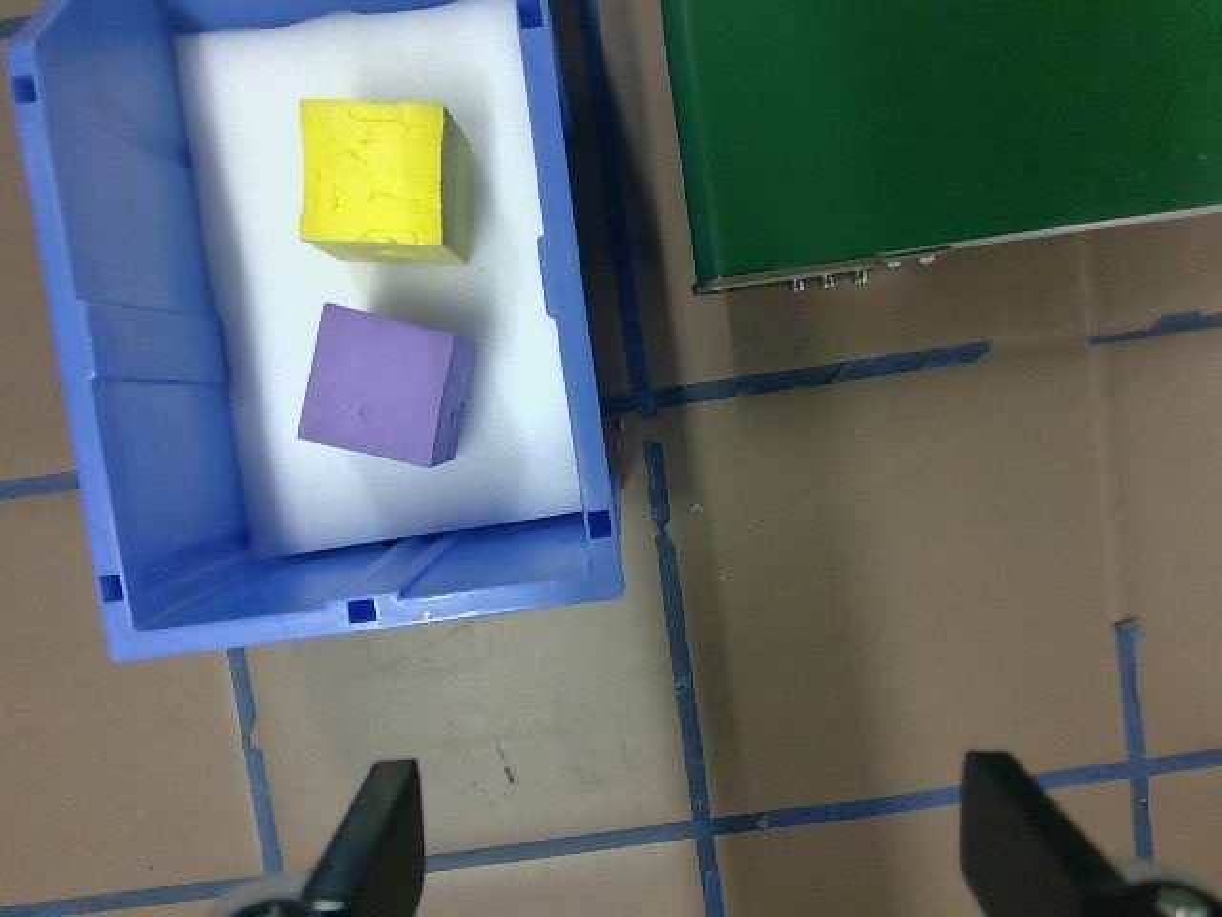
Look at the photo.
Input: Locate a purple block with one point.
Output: [386, 386]
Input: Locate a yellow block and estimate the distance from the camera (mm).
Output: [379, 178], 366 mm
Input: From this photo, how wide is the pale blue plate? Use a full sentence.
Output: This photo doesn't show any pale blue plate.
